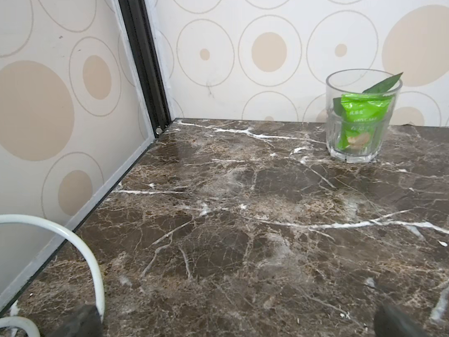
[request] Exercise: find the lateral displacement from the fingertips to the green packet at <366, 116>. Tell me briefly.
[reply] Just about 0.147 m to the right.
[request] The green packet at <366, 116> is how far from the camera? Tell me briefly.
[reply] Around 0.321 m.
